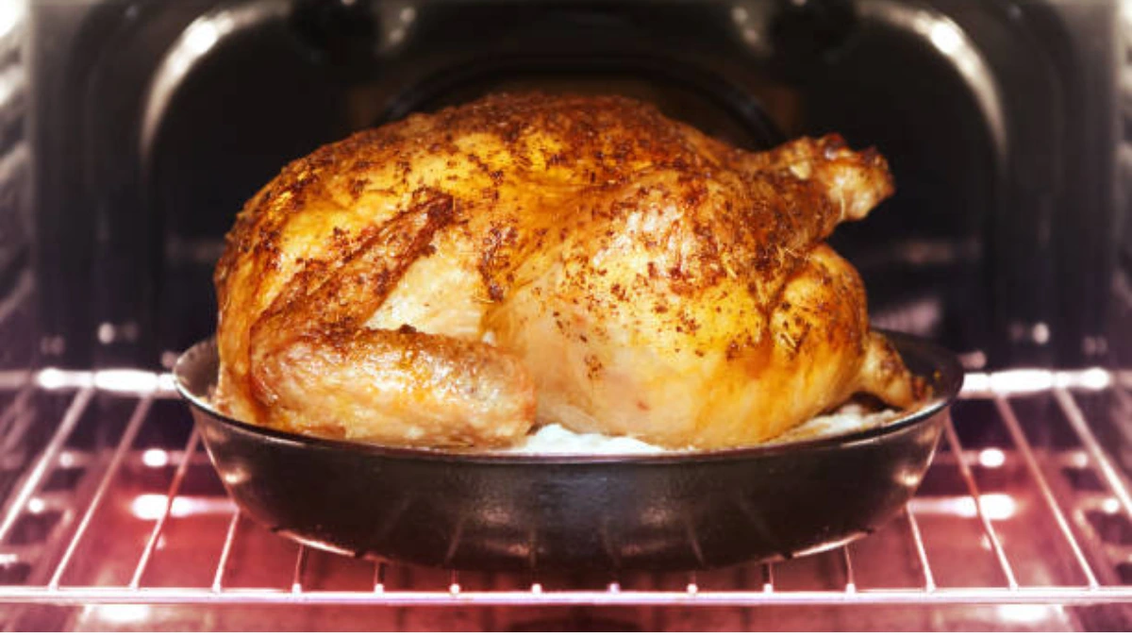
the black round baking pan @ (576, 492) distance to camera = 34.5 inches
